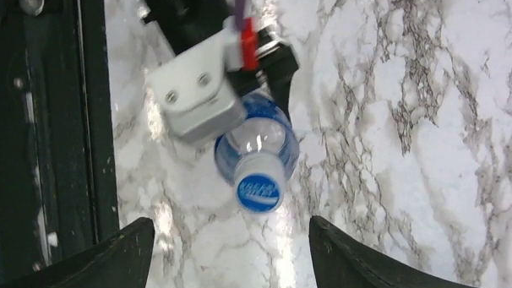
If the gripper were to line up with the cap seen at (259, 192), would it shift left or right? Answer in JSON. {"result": "right"}
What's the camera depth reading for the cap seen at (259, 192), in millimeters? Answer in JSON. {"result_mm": 186}
